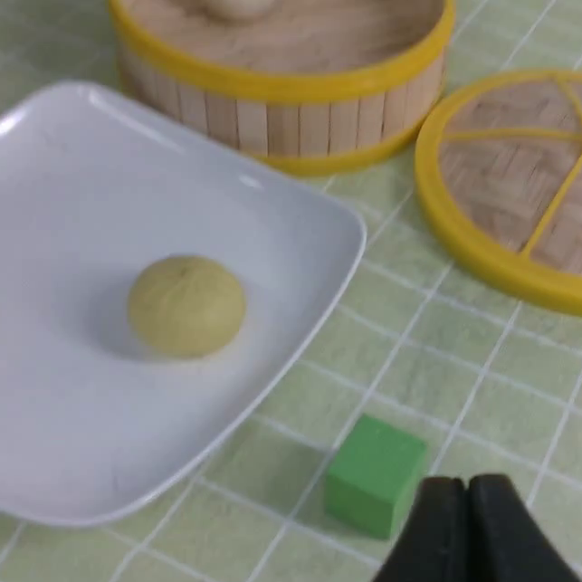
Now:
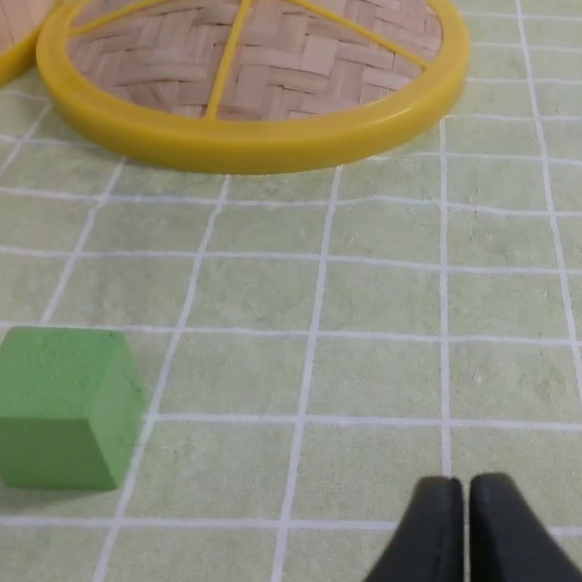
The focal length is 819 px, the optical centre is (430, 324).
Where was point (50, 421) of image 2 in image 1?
[372, 498]
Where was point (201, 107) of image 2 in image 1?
[520, 244]
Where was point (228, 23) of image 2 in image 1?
[562, 175]
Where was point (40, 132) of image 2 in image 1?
[400, 216]
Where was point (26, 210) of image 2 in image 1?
[377, 287]
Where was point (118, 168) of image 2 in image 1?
[446, 269]
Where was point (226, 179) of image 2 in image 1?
[518, 305]
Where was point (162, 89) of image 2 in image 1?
[497, 217]
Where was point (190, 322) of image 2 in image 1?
[462, 426]
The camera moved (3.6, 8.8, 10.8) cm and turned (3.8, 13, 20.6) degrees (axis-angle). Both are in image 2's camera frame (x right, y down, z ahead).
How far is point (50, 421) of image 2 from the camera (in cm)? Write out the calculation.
In image 1: (372, 498)
Lens distortion: small
Without the rotation = (372, 498) rotated by (-3.8, -13, -20.6) degrees = (260, 606)
Disparity in x = 260 - 50 = 210 px
Pixels from centre = 260 - 430 = -170 px
Depth = (focal length * move right - pixels from centre * move ahead) / disparity = (819 * 3.6 - (-170) * 10.8) / 210 = (2948.4 - (-1836)) / 210 = 4784.4 / 210 = 22.8 cm
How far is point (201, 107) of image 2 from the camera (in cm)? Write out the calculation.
In image 1: (520, 244)
Lens distortion: small
Without the rotation = (520, 244) rotated by (-3.8, -13, -20.6) degrees = (313, 304)
Disparity in y = 304 - 107 = 197 px
Pixels from centre = 304 - 324 = -20 px
Depth = (focal length * move down - pixels from centre * move ahead) / disparity = (819 * 8.8 - (-20) * 10.8) / 197 = (7207.2 - (-216)) / 197 = 7423.2 / 197 = 37.7 cm
